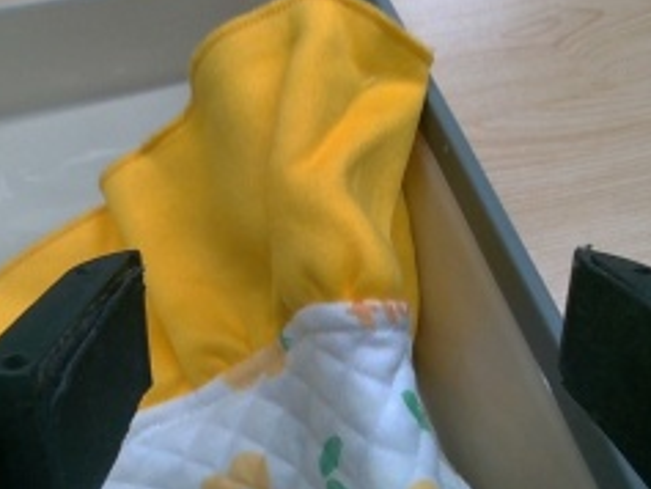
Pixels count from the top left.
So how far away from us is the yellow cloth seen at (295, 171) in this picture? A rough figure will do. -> About 0.13 m from the camera.
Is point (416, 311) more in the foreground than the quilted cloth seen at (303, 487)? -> no
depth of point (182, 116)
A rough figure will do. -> It's about 0.17 m away.
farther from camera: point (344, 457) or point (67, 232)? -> The more distant is point (67, 232).
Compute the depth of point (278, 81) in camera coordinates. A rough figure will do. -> It's about 0.14 m away.
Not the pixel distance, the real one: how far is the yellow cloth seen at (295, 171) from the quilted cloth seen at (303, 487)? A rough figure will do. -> That's roughly 0.08 m.
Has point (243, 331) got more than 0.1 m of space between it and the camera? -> yes
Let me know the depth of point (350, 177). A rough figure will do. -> About 0.14 m from the camera.
